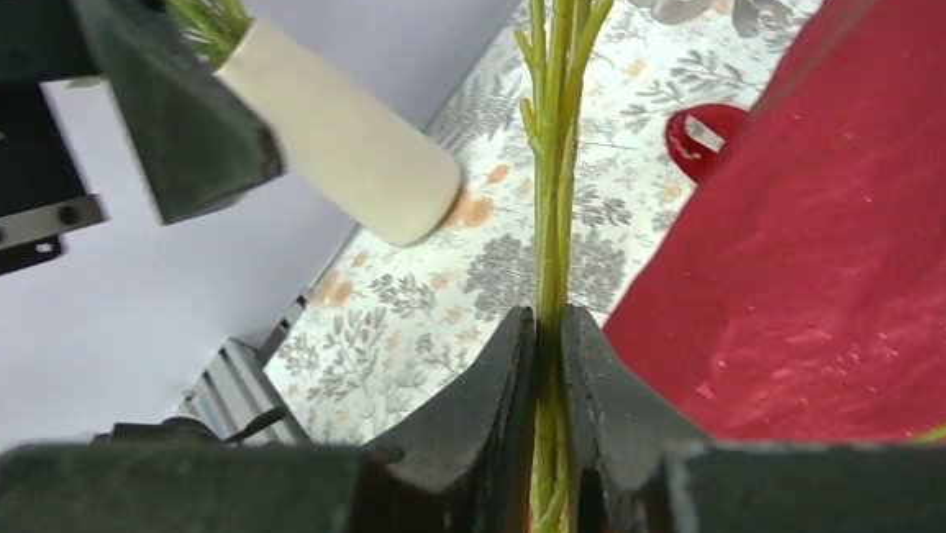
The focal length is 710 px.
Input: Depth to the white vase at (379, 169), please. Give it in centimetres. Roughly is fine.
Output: 58
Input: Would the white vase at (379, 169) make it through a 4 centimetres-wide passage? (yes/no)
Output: no
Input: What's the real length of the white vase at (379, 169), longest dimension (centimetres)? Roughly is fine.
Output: 21
